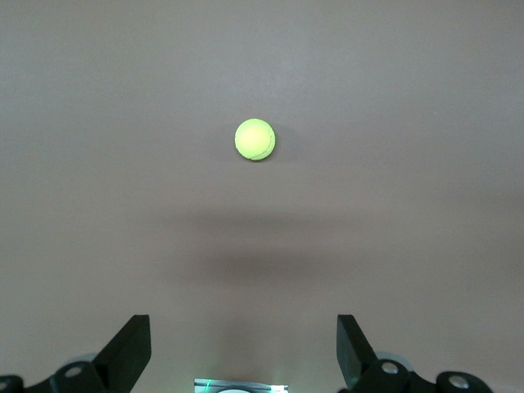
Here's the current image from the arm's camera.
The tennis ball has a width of 6.6 centimeters.
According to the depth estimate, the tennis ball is 50.2 centimeters from the camera.
